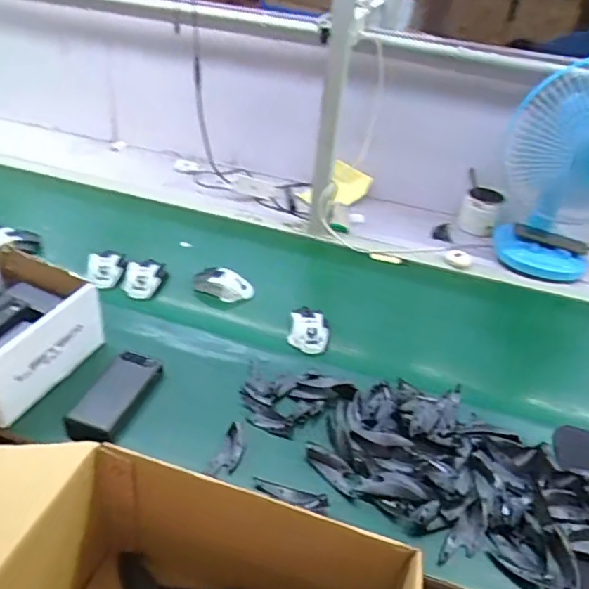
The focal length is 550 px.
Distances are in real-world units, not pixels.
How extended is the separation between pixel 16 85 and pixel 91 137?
0.893 feet

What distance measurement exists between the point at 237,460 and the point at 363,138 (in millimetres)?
935

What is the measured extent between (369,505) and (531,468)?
0.232m

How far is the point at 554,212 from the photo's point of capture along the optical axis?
1218 millimetres

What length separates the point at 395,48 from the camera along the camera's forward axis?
126.6 centimetres

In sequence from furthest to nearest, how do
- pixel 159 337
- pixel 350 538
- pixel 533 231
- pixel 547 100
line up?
pixel 533 231 → pixel 547 100 → pixel 159 337 → pixel 350 538

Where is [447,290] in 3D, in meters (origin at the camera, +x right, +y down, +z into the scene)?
(0.329, -0.008, 1.179)

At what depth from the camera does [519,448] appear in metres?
0.776

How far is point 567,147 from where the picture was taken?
114.5cm

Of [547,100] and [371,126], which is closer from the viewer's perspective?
[547,100]

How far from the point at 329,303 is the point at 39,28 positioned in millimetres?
1065

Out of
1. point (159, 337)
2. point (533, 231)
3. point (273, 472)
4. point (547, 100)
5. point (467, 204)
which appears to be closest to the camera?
point (273, 472)

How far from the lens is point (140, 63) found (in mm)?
1358

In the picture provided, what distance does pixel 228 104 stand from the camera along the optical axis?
1.373 m

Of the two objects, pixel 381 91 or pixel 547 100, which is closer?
pixel 547 100

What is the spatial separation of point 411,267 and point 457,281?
4.13 inches

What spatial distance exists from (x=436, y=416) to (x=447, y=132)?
31.64 inches

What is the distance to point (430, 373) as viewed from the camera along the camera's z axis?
43.75 inches

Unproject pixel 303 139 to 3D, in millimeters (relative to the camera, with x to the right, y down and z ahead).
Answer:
(23, -397, 1406)

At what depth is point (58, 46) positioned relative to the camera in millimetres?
1450

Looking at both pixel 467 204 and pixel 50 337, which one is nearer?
pixel 50 337

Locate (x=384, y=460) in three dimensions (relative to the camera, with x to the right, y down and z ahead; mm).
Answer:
(123, 225, 744)

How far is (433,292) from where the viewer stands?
1171mm
